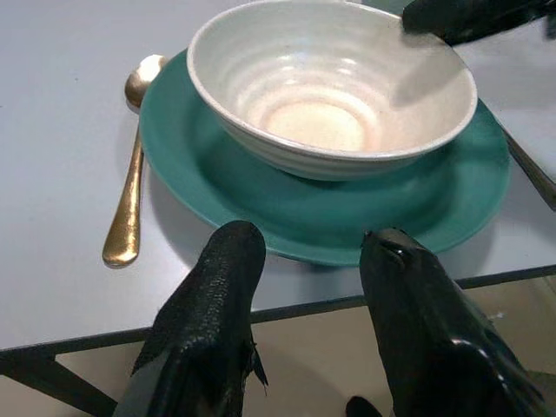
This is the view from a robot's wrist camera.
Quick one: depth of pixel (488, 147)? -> Approx. 211mm.
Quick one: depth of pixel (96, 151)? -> Approx. 216mm.
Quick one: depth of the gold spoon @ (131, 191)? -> Approx. 194mm.
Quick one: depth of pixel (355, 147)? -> Approx. 220mm.
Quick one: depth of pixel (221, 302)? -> Approx. 64mm.
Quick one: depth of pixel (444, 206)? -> Approx. 193mm.
